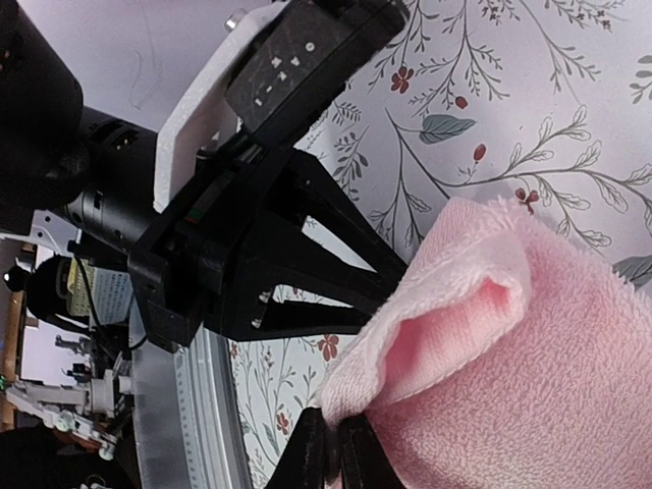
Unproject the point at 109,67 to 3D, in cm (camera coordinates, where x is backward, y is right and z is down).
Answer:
(-38.1, -30.8, -24.6)

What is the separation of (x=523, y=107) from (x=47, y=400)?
3.732 feet

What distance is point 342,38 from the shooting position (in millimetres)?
66

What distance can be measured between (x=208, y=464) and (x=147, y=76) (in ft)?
1.662

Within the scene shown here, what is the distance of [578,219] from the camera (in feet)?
0.347

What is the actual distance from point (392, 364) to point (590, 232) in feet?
0.283

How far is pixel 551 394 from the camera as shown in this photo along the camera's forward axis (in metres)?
0.087

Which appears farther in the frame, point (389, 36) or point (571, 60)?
point (571, 60)

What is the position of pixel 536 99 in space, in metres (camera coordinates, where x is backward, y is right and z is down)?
(-0.123, 0.091, -0.062)

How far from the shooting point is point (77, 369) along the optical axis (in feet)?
7.702

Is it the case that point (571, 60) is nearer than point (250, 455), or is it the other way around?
point (571, 60)

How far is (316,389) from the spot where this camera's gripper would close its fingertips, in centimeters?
11.4

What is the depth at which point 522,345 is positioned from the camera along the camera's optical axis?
9.7 cm

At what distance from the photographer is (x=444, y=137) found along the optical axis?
161 mm

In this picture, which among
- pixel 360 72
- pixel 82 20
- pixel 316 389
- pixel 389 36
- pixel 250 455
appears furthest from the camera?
pixel 82 20

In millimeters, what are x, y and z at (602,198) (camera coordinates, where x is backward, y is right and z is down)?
(-99, 101, -16)

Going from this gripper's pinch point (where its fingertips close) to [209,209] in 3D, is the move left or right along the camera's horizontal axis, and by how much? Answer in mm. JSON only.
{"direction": "left", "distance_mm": 40}

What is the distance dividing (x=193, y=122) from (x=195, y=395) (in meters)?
0.350

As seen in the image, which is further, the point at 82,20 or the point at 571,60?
the point at 82,20

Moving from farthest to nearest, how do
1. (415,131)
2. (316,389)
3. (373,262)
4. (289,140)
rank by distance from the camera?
(316,389)
(415,131)
(373,262)
(289,140)

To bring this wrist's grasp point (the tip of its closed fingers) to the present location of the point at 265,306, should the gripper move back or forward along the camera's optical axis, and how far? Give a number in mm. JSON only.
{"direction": "forward", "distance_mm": 37}

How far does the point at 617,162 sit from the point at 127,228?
190 millimetres

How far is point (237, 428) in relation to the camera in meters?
0.269

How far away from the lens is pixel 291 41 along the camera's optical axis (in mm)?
69

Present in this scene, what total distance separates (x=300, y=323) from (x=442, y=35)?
0.174 m

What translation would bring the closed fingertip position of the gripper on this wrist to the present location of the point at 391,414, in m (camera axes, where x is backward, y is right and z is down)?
(0.000, 0.018, -0.001)

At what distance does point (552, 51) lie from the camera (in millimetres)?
117
